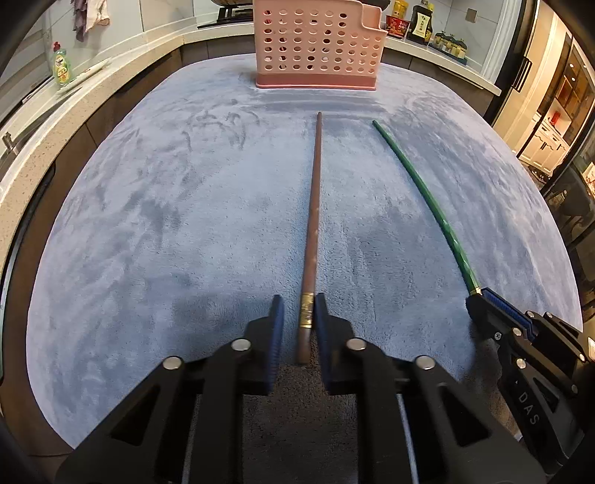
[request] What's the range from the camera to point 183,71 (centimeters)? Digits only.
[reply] 34.4
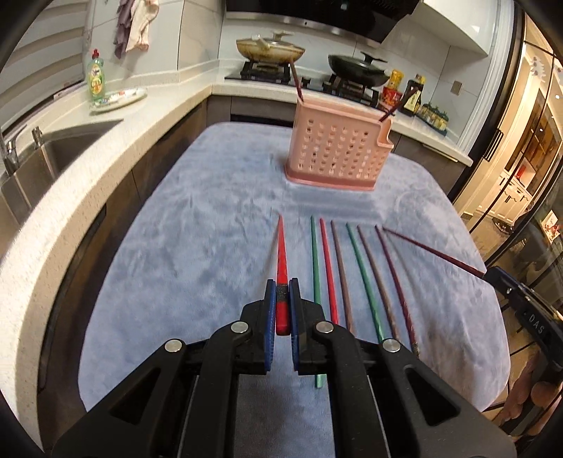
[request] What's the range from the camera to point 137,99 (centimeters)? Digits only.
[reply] 44.2
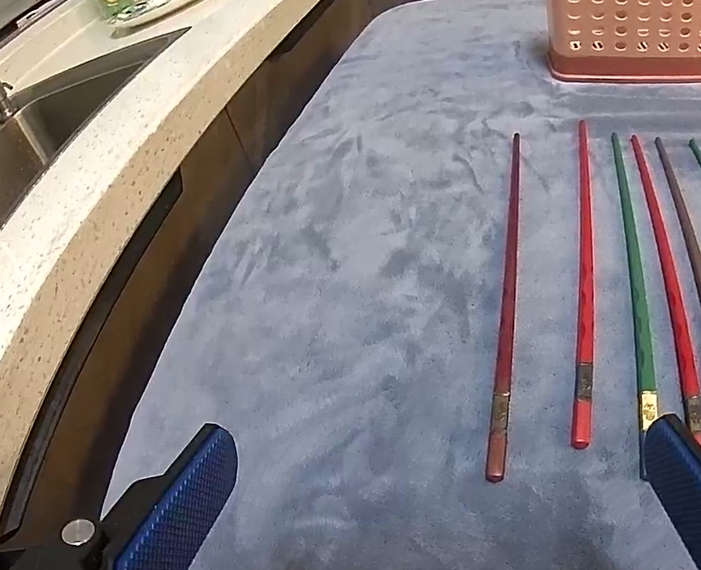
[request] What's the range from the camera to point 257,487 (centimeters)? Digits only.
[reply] 21.7
